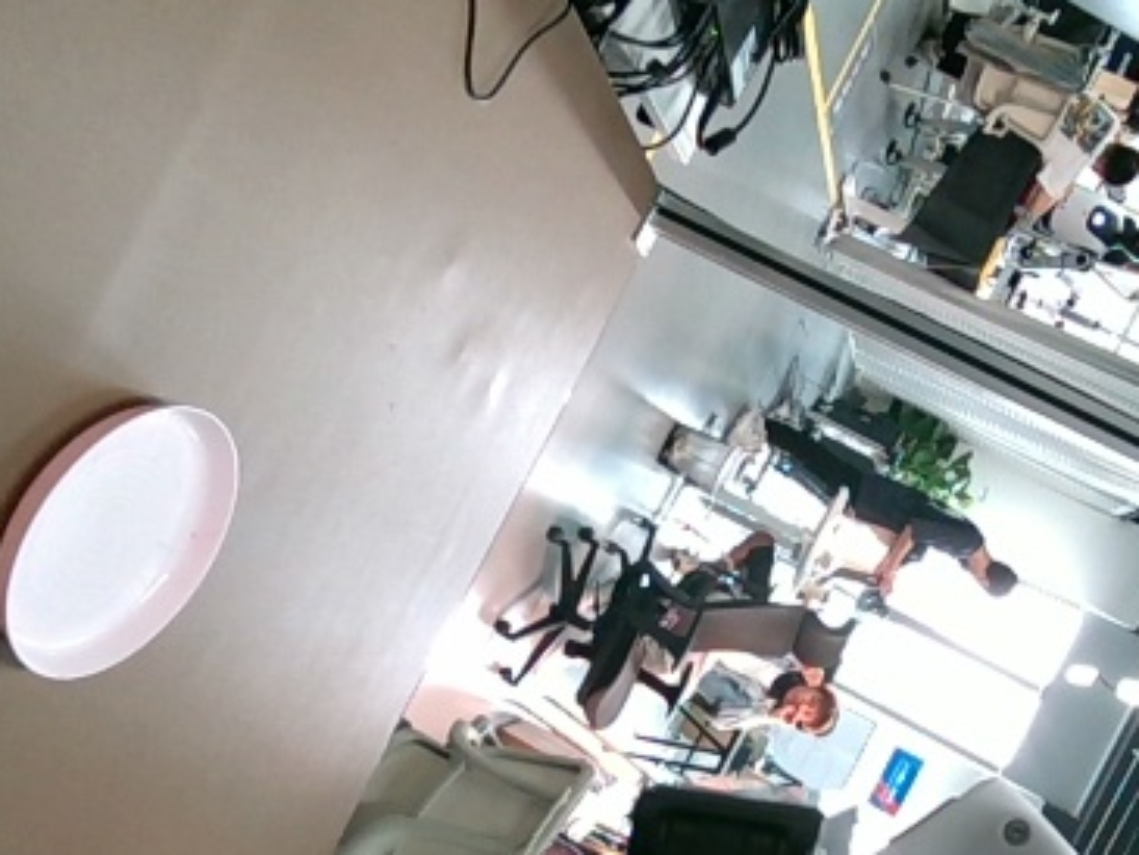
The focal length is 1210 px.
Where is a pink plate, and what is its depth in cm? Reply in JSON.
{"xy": [120, 528], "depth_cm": 73.6}
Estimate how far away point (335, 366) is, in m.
0.901
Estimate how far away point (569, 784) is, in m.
2.408
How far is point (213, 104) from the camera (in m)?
0.648
